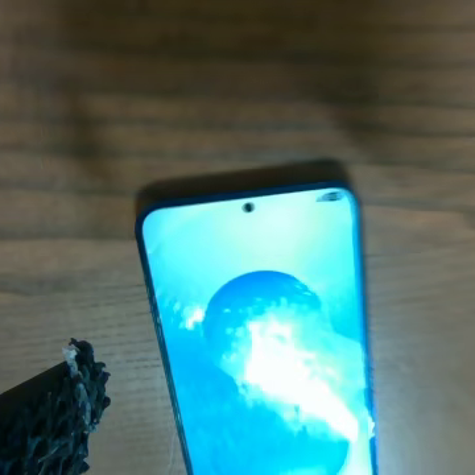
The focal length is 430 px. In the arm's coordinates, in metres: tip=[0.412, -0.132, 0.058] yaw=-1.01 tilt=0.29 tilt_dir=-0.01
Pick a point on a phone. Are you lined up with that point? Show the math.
Phone: pixel (251, 252)
Spot straight below the gripper: (269, 301)
Gap right in the image ~ -0.005 m
Gap up in the image ~ 0.018 m
Image right, in the arm's axes = (cos(yaw), sin(yaw)) = (cos(-1.01), sin(-1.01)) = (0.532, -0.847)
Image up, in the arm's axes = (-sin(yaw), cos(yaw)) = (0.847, 0.532)
Move = gap right * image right + gap up * image up = -0.005 * (0.532, -0.847) + 0.018 * (0.847, 0.532) = (0.013, 0.014) m
New position = tip + move = (0.412, -0.132) + (0.013, 0.014) = (0.425, -0.118) m
Length of the move = sqrt(0.013**2 + 0.014**2) = 0.019 m
Lined up (within 0.02 m)? 0.019 < 0.02, so yes
